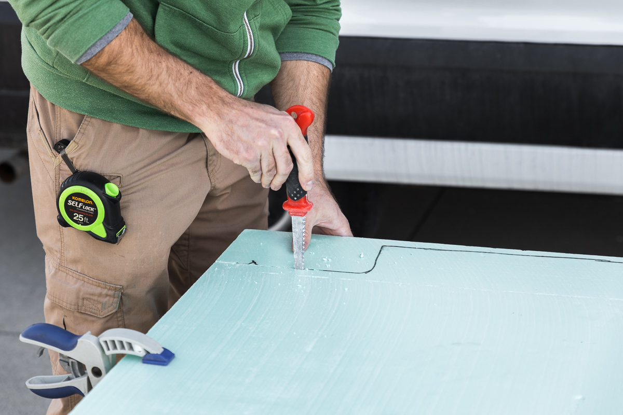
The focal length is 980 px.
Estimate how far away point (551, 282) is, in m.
1.268
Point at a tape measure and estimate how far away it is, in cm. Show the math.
Pixel: (89, 202)
Edge pixels: (54, 145), (118, 243)
Apparent size = √((118 − 54)² + (243 − 145)²) = 117 px
Real size ≈ 15.6 cm
Depth = focal length × real size ÷ apparent size = 980 × 15.6 ÷ 117 = 130.7 cm
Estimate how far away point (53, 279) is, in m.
1.360
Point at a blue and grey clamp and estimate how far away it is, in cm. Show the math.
Pixel: (86, 356)
Edge pixels: (27, 381), (174, 354)
Apparent size = √((174 − 27)² + (381 − 354)²) = 149 px
Real size ≈ 17.6 cm
Depth = focal length × real size ÷ apparent size = 980 × 17.6 ÷ 149 = 115.8 cm
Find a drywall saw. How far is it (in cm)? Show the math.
Pixel: (297, 191)
Edge pixels: (297, 268), (299, 105)
Apparent size = √((299 − 297)² + (268 − 105)²) = 163 px
Real size ≈ 22.0 cm
Depth = focal length × real size ÷ apparent size = 980 × 22.0 ÷ 163 = 132.3 cm
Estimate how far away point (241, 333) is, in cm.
116.9
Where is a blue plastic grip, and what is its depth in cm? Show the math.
Pixel: (52, 336)
Edge pixels: (25, 329), (77, 343)
Apparent size = √((77 − 25)² + (343 − 329)²) = 54 px
Real size ≈ 6.3 cm
Depth = focal length × real size ÷ apparent size = 980 × 6.3 ÷ 54 = 114.3 cm
